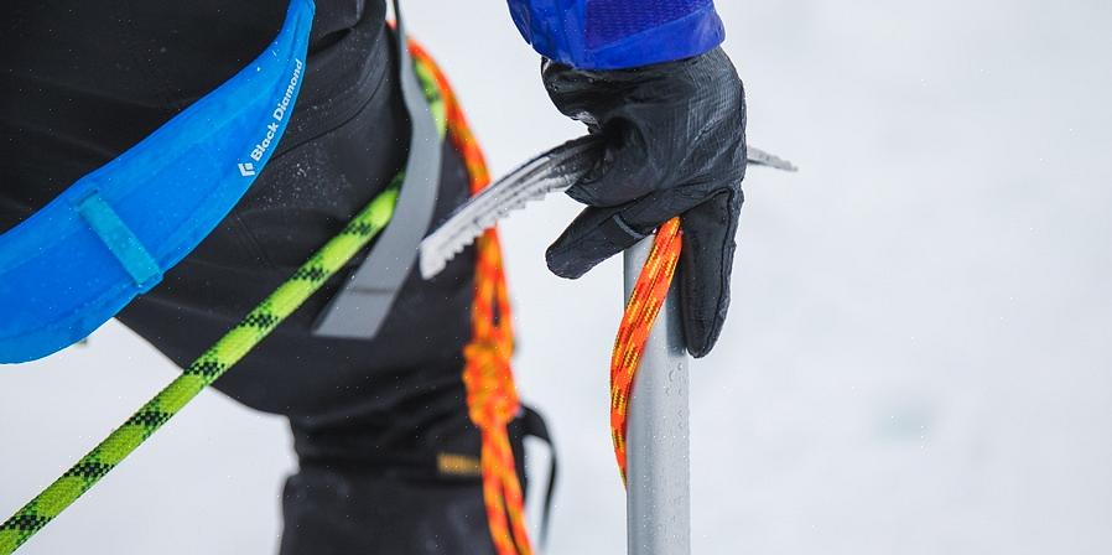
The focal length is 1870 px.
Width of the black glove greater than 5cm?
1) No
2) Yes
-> 2
